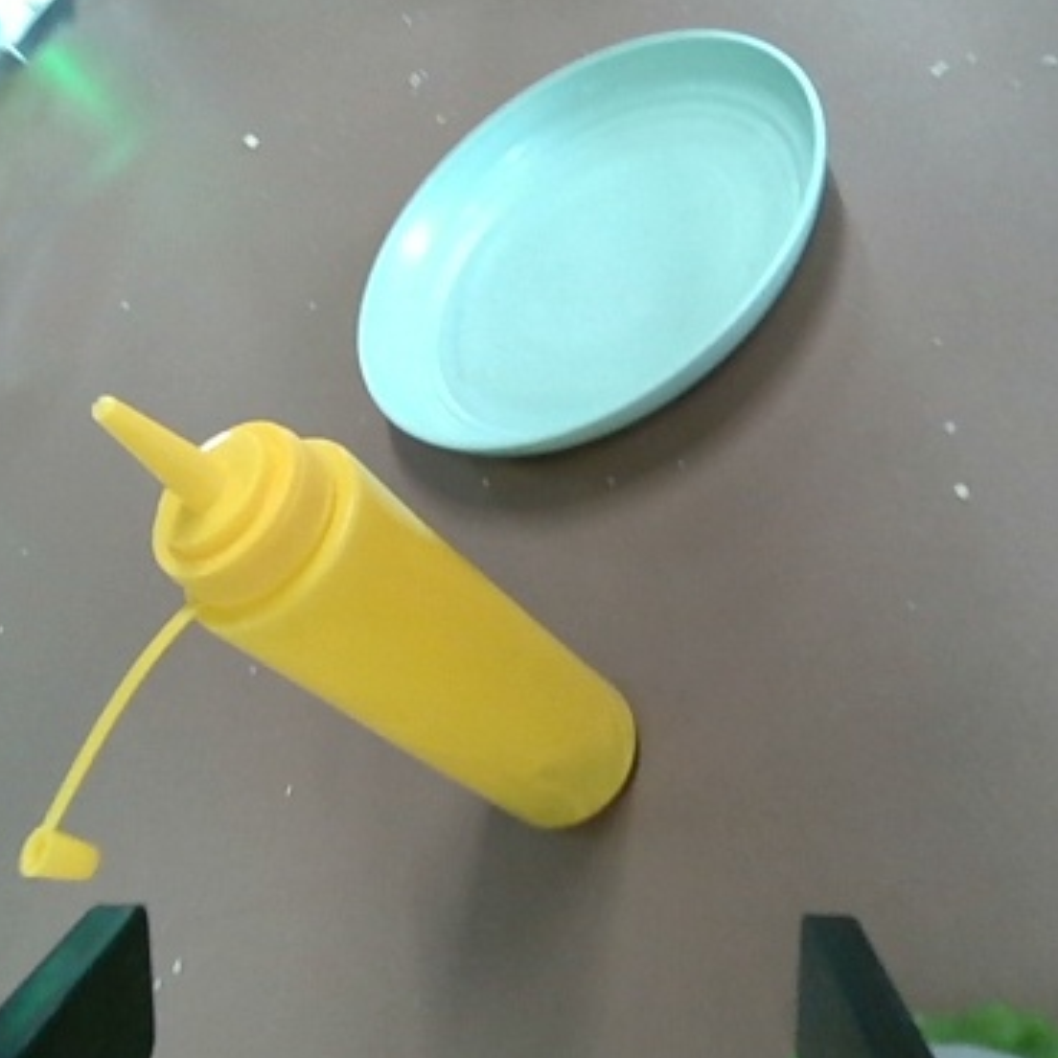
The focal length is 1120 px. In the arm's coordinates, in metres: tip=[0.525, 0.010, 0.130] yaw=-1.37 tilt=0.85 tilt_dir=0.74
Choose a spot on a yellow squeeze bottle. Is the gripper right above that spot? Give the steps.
Yellow squeeze bottle: at (300, 559)
Going straight down, the gripper lands at: (799, 1052)
Error right in the picture ≈ -0.042 m
Error up in the picture ≈ 0.077 m
Picture right, in the arm's axes = (cos(yaw), sin(yaw)) = (cos(-1.37), sin(-1.37)) = (0.199, -0.980)
Picture up, in the arm's axes = (-sin(yaw), cos(yaw)) = (0.980, 0.199)
Move = error right × picture right + error up × picture up = -0.042 × (0.199, -0.980) + 0.077 × (0.980, 0.199) = (0.067, 0.056) m
Target = tip + move = (0.525, 0.010) + (0.067, 0.056) = (0.592, 0.066) m
Length of the move = √(0.067² + 0.056²) = 0.087 m
Lined up (within 0.02 m)? 0.087 ≥ 0.02, so no
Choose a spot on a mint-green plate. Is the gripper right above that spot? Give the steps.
Mint-green plate: at (613, 228)
Going straight down, the gripper lands at: (799, 1052)
Error right in the picture ≈ -0.034 m
Error up in the picture ≈ 0.303 m
Picture right, in the arm's axes = (cos(yaw), sin(yaw)) = (cos(-1.37), sin(-1.37)) = (0.199, -0.980)
Picture up, in the arm's axes = (-sin(yaw), cos(yaw)) = (0.980, 0.199)
Move = error right × picture right + error up × picture up = -0.034 × (0.199, -0.980) + 0.303 × (0.980, 0.199) = (0.290, 0.094) m
Target = tip + move = (0.525, 0.010) + (0.290, 0.094) = (0.815, 0.104) m
Length of the move = √(0.290² + 0.094²) = 0.305 m
Lined up (within 0.02 m)? 0.305 ≥ 0.02, so no
